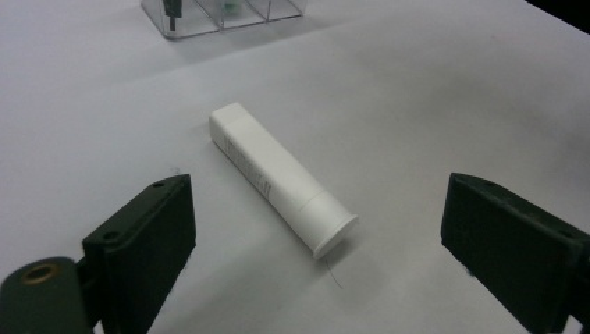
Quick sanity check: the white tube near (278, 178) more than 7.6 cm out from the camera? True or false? true
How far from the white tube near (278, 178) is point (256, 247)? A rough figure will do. About 3 cm.
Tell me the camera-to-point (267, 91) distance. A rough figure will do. Looks like 20 cm.
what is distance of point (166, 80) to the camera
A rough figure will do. Approximately 19 cm.
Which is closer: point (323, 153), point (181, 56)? Point (323, 153) is closer to the camera.
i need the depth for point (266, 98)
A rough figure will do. 20 cm.
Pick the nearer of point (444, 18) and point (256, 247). The closer one is point (256, 247).
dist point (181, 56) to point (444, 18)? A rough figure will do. Close to 29 cm.
